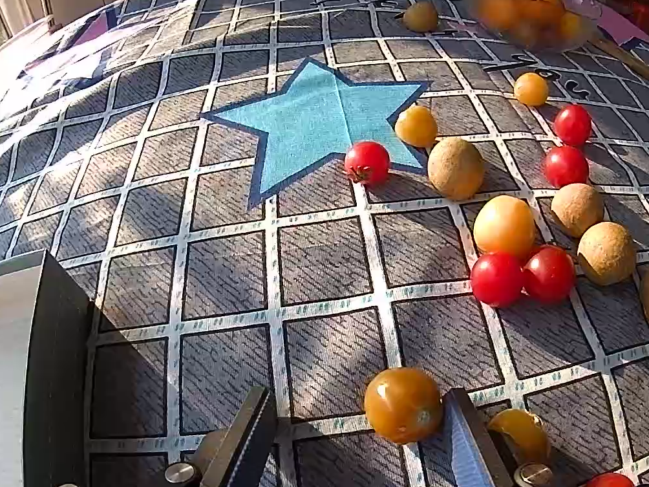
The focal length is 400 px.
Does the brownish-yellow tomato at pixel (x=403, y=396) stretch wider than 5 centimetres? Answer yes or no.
no
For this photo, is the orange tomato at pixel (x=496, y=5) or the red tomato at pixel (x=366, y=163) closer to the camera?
The red tomato is the nearer one.
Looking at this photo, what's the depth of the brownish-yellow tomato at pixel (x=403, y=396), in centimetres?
The depth is 10.9 centimetres.
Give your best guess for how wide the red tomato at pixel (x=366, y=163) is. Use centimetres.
Approximately 1.9 centimetres.
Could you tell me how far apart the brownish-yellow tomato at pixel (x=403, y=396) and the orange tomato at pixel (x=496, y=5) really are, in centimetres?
Best guess: 29.9 centimetres.
